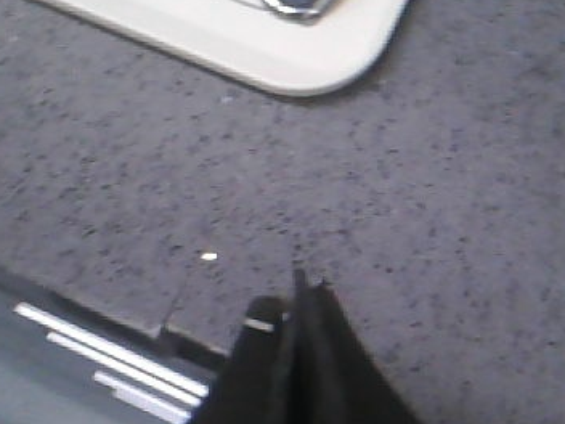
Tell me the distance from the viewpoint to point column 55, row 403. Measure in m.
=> 1.050
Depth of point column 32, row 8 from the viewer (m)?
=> 0.310
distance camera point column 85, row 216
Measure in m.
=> 0.279
